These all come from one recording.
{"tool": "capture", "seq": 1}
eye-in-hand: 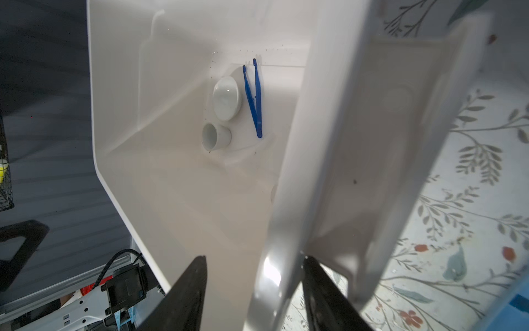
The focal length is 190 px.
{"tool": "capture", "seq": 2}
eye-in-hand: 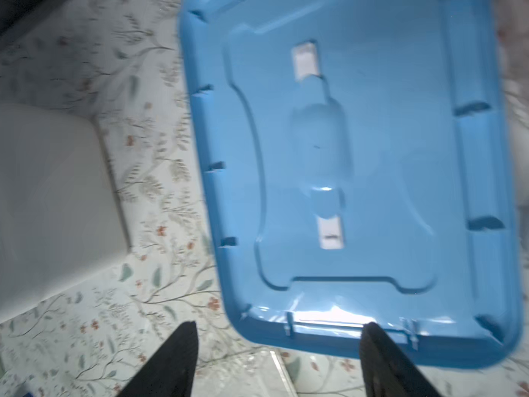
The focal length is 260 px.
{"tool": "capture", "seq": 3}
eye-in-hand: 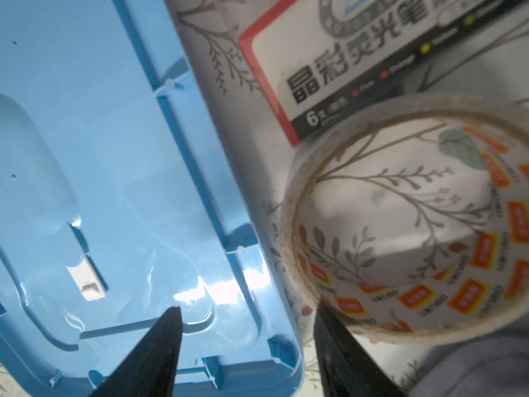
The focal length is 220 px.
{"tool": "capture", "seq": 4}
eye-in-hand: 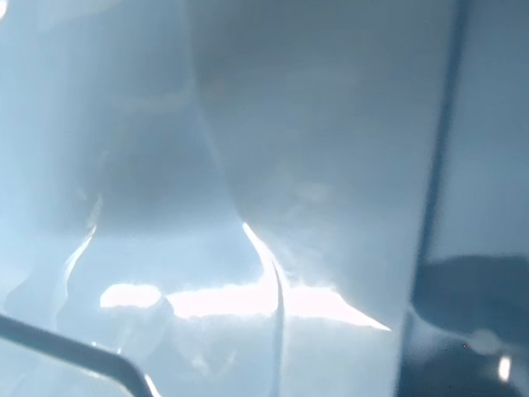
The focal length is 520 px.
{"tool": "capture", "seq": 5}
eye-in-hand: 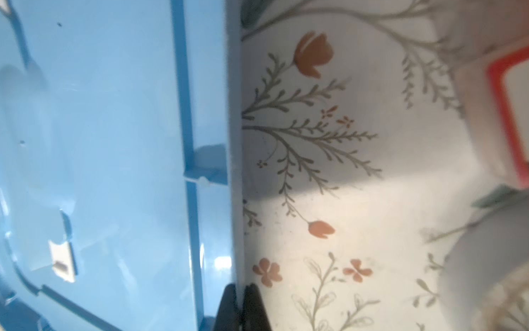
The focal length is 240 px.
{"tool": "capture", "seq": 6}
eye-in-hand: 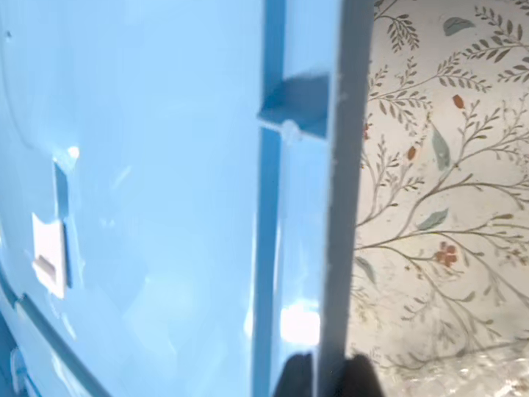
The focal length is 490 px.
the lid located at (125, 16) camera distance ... 0.116 meters
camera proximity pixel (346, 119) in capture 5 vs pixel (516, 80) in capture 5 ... pixel (516, 80) in capture 5
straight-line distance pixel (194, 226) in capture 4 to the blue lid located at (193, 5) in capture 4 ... 0.039 meters
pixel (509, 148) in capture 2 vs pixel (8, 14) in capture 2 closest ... pixel (509, 148) in capture 2
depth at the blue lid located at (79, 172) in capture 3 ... 0.112 meters
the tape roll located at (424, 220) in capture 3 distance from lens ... 0.102 meters
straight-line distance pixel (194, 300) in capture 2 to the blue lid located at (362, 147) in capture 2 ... 0.252 meters
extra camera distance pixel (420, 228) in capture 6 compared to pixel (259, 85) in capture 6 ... 0.253 meters
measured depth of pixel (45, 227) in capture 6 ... 0.209 meters
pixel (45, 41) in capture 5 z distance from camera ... 0.101 meters
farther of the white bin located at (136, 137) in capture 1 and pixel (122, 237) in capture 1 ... pixel (122, 237) in capture 1
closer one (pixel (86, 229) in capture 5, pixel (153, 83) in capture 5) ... pixel (153, 83) in capture 5
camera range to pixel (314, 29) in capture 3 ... 0.069 meters
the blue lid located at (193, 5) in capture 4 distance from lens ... 0.082 meters
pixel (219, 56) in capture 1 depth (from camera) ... 0.325 meters
